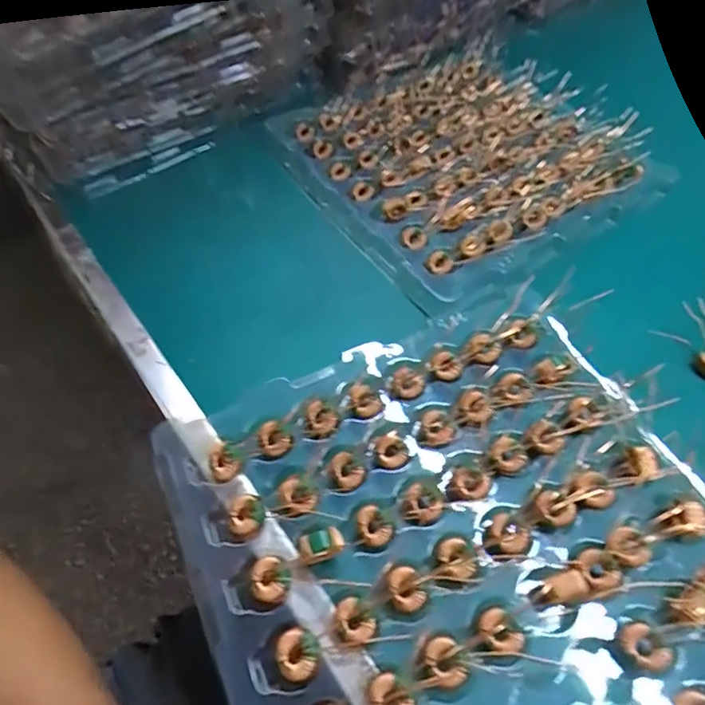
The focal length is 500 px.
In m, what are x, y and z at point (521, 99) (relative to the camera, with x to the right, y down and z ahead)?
(0.179, -0.267, 0.526)

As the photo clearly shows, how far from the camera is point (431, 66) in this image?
0.557 meters

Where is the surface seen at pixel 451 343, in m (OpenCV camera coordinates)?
(0.070, -0.006, 0.350)

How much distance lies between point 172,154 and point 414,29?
33.0cm

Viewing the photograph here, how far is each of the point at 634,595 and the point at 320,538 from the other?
167mm

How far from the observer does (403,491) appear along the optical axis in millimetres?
288

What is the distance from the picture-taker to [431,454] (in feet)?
0.999

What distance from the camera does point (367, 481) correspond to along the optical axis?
29.4 cm

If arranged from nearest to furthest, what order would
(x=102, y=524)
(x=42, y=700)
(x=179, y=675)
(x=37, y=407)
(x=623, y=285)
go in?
(x=42, y=700) < (x=179, y=675) < (x=623, y=285) < (x=102, y=524) < (x=37, y=407)

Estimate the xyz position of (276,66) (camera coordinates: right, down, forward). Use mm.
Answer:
(-85, -317, 553)

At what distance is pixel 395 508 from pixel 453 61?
0.515 m

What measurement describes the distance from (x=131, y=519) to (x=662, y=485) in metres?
0.987

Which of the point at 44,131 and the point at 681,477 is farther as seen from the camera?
the point at 44,131

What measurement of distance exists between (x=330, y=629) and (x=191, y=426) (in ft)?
0.479

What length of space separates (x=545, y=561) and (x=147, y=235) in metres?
0.509

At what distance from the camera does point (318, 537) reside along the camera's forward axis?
0.269m

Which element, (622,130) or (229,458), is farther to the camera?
(622,130)

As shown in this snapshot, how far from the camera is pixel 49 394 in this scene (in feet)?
3.819

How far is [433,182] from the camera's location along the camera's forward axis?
1.486 feet

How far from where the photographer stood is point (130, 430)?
3.640 feet

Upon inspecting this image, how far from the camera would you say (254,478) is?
29.3 cm

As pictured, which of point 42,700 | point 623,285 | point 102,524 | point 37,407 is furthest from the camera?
point 37,407

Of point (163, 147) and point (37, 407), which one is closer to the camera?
point (163, 147)
